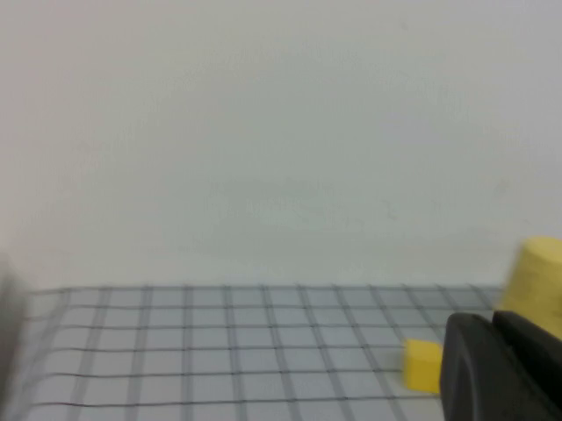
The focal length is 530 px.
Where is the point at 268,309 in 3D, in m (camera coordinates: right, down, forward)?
(-0.020, 0.123, 0.698)

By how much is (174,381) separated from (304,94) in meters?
0.357

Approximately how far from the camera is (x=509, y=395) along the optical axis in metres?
0.081

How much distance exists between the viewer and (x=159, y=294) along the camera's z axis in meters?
0.706

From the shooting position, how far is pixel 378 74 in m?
0.643

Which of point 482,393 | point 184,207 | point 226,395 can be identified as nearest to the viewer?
point 482,393

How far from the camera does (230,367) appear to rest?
0.578 metres

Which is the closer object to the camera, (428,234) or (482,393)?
(482,393)

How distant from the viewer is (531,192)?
2.404ft

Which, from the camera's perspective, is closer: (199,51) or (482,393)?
(482,393)

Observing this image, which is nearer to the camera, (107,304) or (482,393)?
(482,393)

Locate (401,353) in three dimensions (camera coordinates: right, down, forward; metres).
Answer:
(0.140, 0.163, 0.636)

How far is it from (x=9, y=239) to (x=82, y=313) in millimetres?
130

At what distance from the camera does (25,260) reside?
0.676m

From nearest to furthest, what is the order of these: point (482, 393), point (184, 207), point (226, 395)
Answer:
1. point (482, 393)
2. point (226, 395)
3. point (184, 207)

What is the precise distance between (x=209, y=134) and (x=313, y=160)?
0.134 metres

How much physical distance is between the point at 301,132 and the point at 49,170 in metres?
0.304

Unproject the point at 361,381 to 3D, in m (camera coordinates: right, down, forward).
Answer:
(0.084, 0.179, 0.579)

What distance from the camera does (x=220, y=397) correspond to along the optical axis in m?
0.534

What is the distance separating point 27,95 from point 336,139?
1.185 feet

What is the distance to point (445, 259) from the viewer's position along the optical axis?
76.5cm

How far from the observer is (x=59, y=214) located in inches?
26.00

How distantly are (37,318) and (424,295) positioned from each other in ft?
1.680
